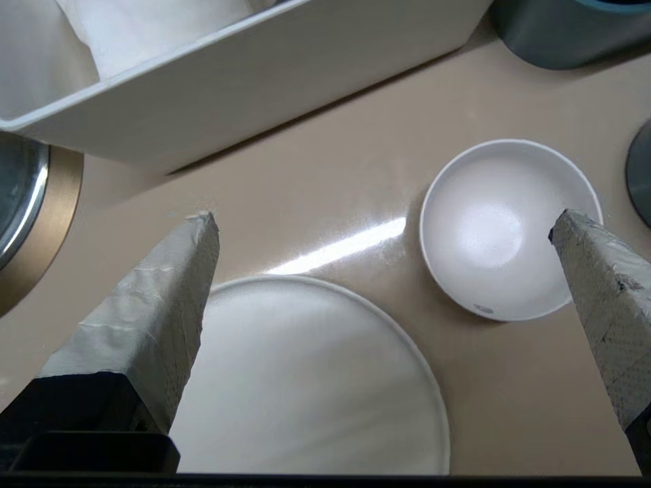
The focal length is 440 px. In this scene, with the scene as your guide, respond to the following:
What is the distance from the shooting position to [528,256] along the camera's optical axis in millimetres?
359

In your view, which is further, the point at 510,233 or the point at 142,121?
the point at 510,233

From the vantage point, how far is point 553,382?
1.145 feet

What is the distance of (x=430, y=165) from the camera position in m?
0.376

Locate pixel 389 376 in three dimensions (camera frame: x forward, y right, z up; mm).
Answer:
(359, 53, -109)

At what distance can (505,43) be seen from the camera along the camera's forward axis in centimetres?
37.0

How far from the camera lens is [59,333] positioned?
395mm

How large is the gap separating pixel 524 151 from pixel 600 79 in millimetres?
117

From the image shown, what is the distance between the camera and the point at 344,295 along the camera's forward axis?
36.7 cm

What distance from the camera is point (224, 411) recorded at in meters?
0.370

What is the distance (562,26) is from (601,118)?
4.39 inches

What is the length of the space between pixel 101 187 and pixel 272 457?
0.278 meters

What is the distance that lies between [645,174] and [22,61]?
413 mm

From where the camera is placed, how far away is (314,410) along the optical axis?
1.196 ft

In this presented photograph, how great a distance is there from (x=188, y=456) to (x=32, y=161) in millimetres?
272

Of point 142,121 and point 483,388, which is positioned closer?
point 142,121

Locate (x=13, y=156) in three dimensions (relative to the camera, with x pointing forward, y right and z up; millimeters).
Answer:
(365, -250, 70)

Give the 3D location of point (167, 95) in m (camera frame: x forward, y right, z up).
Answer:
(0.229, -0.081, 0.076)

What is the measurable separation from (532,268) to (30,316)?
43.7 cm

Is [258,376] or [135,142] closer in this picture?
[135,142]

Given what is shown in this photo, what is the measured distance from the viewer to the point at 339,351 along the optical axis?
36.5cm
